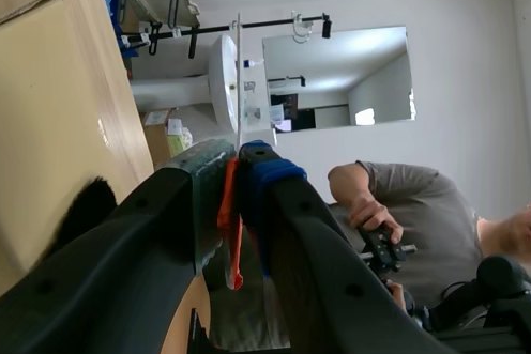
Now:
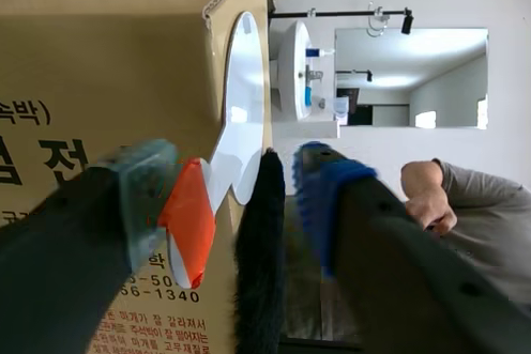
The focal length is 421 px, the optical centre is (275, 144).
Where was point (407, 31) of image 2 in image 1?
[327, 35]
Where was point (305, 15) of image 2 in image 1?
[228, 28]
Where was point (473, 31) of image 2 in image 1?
[393, 30]
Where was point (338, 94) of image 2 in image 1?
[273, 102]
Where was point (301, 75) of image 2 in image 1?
[233, 87]
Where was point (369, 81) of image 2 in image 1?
[304, 86]
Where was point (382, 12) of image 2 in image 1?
[301, 19]
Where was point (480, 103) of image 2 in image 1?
[410, 96]
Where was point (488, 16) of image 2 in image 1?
[405, 14]
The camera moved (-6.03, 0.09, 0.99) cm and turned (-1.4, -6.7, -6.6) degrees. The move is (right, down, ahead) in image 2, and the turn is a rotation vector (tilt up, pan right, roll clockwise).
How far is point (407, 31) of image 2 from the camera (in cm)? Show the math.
Match in image 1: (327, 35)
Lens distortion: small
Without the rotation = (327, 35) rotated by (1.4, 6.7, 6.6) degrees = (392, 31)
Parallax in x = 392 - 407 = -15 px
Pixels from centre = 392 - 275 = 117 px
Depth = (focal length * move right - pixels from centre * move ahead) / parallax = (421 * (-6.03) - 117 * 0.99) / (-15) = (-2538.63 - 115.83) / (-15) = -2654.46 / (-15) = 177.0 cm
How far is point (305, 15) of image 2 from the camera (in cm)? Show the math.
Match in image 1: (228, 28)
Lens distortion: small
Without the rotation = (228, 28) rotated by (1.4, 6.7, 6.6) degrees = (291, 16)
Parallax in x = 291 - 305 = -14 px
Pixels from centre = 291 - 275 = 16 px
Depth = (focal length * move right - pixels from centre * move ahead) / parallax = (421 * (-6.03) - 16 * 0.99) / (-14) = (-2538.63 - 15.84) / (-14) = -2554.47 / (-14) = 182.5 cm
